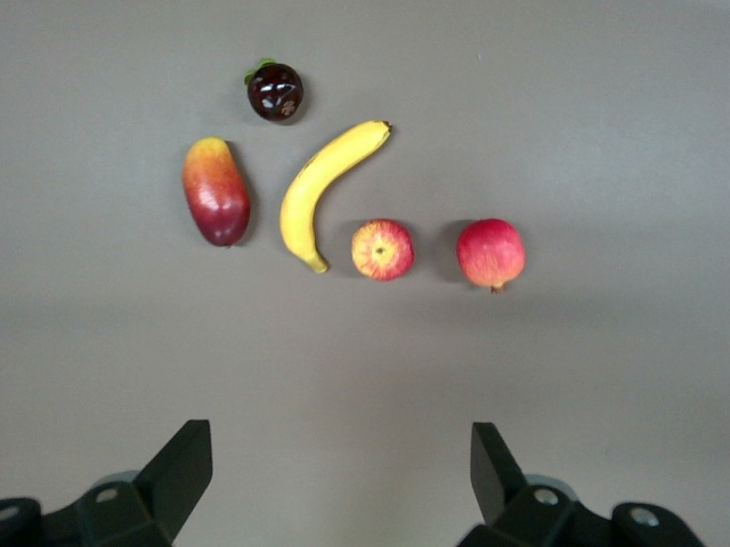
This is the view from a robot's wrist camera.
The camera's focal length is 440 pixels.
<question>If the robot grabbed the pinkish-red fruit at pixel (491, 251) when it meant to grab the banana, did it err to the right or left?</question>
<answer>Right.</answer>
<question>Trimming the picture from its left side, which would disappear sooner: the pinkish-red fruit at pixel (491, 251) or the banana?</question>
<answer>The banana.</answer>
